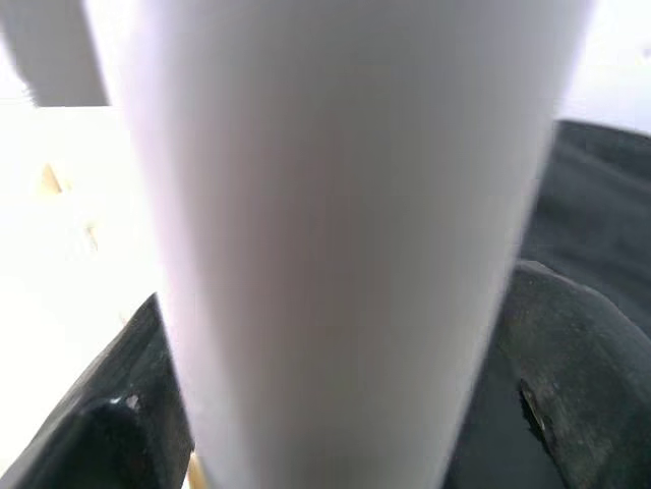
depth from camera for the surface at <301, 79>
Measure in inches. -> Looks like 1.6 inches.
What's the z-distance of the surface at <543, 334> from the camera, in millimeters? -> It's 68 millimeters away.
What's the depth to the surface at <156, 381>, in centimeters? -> Depth: 6.1 centimeters.
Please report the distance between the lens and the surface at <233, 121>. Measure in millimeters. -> It's roughly 44 millimeters from the lens.
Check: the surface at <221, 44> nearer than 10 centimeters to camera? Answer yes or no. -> Yes.
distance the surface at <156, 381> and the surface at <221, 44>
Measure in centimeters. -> About 4.7 centimeters apart.
